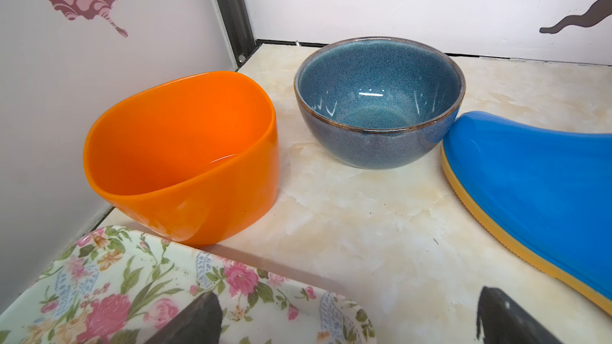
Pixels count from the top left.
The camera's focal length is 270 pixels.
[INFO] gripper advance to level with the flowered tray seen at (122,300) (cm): 5.3
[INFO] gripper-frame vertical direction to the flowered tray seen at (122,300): down
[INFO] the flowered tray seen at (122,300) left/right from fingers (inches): left by 5.6
